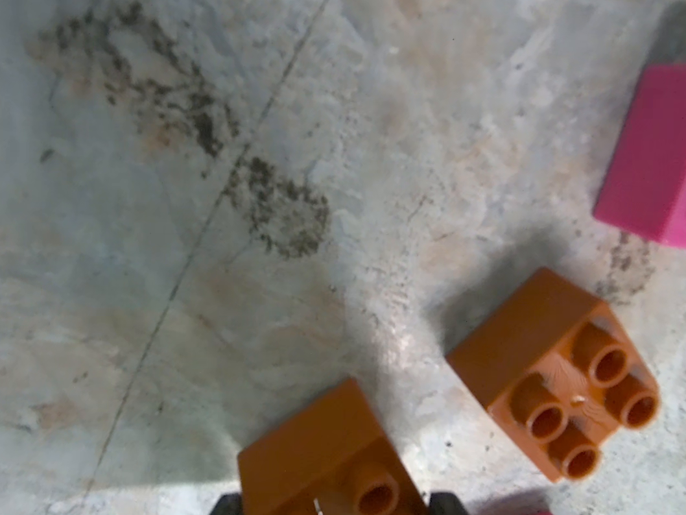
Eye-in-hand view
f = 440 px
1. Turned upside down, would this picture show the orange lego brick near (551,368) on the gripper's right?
no
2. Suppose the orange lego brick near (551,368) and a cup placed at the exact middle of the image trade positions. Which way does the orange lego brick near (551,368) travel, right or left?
left
